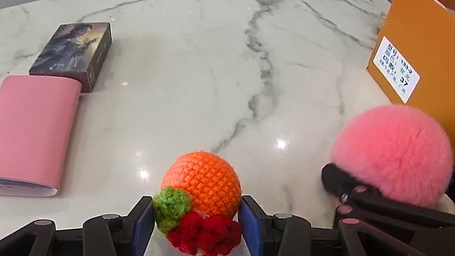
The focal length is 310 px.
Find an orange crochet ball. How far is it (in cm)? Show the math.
Pixel: (205, 175)
Opposite edges: (175, 162), (238, 205)
Size in pixels = √((238 - 175)² + (205 - 162)²) = 76 px
Actual size ≈ 3.7 cm
Depth = focal length · actual size / size in pixels = 310 · 3.7 / 76 = 15.1 cm
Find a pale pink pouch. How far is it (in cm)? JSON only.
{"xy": [21, 143], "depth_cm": 18.6}
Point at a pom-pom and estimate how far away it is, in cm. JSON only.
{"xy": [393, 147], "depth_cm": 14.6}
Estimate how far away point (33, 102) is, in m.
0.211
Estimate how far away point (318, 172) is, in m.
0.211
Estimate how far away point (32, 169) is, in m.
0.176
